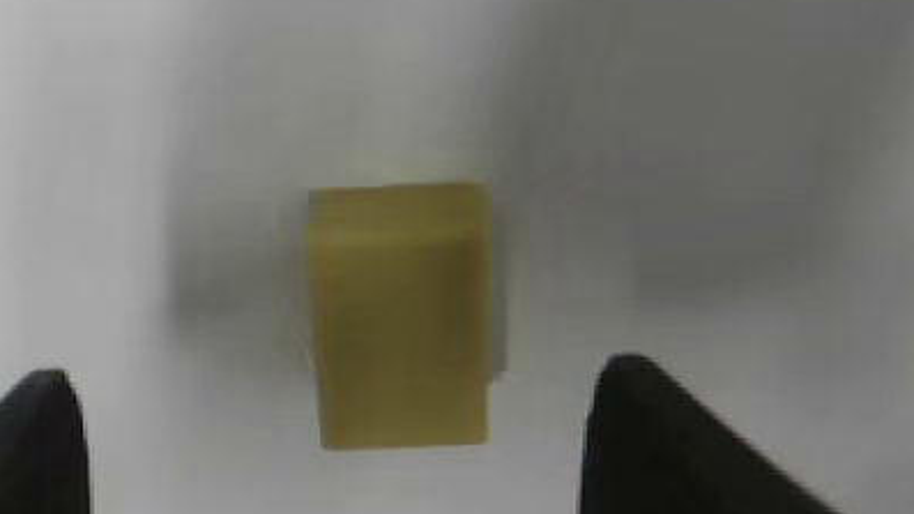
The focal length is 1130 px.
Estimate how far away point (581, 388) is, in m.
0.148
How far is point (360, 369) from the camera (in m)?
0.133
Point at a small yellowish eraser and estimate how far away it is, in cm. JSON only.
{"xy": [399, 254], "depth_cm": 12.6}
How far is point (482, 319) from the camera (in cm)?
13.1
